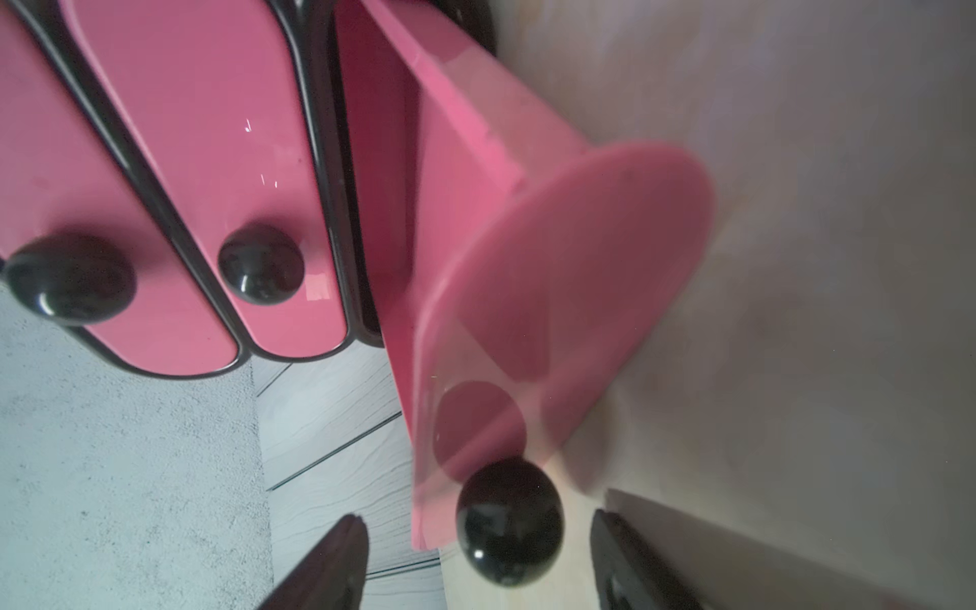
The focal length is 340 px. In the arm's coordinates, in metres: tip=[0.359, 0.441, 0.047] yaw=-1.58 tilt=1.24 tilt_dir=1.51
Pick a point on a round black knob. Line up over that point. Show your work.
Round black knob: at (510, 523)
Going straight down, the gripper lands at: (582, 487)
Gap right in the picture ≈ 0.012 m (measured parallel to the ground, though from here the point appears left of the landing spot)
Gap up in the picture ≈ 0.012 m (measured parallel to the ground, though from here the point appears below the landing spot)
Picture right, in the arm's axes = (cos(yaw), sin(yaw)) = (cos(-1.58), sin(-1.58)) = (-0.009, -1.000)
Picture up, in the arm's axes = (-sin(yaw), cos(yaw)) = (1.000, -0.009)
Move = gap right × picture right + gap up × picture up = 0.012 × (-0.009, -1.000) + 0.012 × (1.000, -0.009) = (0.012, -0.012) m
Goal = tip + move = (0.359, 0.441) + (0.012, -0.012) = (0.371, 0.429) m
Length of the move = √(0.012² + (-0.012)²) = 0.017 m
Already lined up (within 0.02 m)? 0.017 < 0.02, so yes
